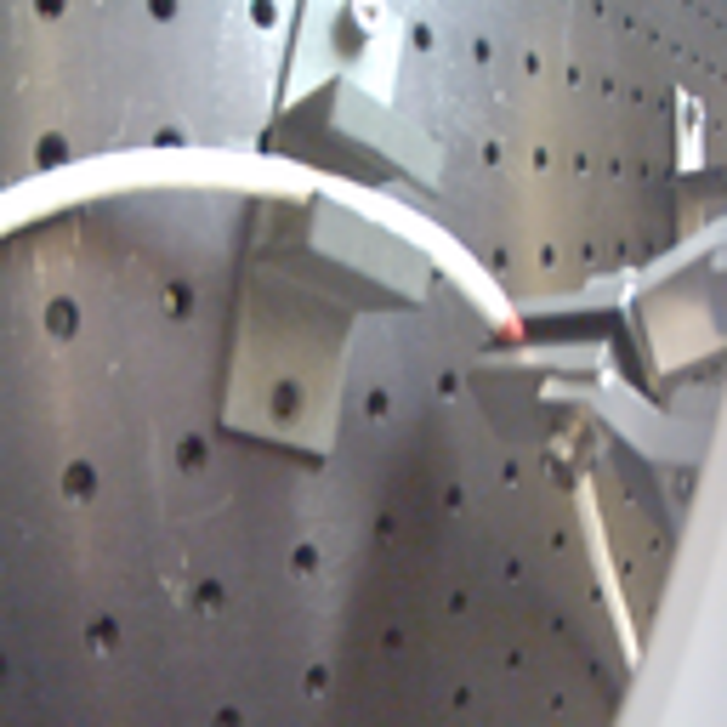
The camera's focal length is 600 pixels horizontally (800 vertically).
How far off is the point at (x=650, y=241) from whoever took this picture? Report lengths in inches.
9.1 inches from the camera.
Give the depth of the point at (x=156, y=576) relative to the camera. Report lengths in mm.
It's 114 millimetres away.
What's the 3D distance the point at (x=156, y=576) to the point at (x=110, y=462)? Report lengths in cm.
Somewhere around 2.0 centimetres.
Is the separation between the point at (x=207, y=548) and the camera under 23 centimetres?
Yep
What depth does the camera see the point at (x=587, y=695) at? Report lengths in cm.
It's roughly 21.0 centimetres from the lens.
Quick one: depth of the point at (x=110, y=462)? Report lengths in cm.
10.9 centimetres or so.
